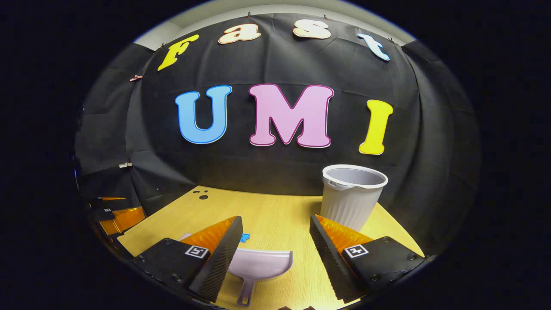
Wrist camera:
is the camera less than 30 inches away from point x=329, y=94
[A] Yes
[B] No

A

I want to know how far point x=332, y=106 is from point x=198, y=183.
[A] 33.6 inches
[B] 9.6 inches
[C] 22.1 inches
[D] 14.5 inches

A

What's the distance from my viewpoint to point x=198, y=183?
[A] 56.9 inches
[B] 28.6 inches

B

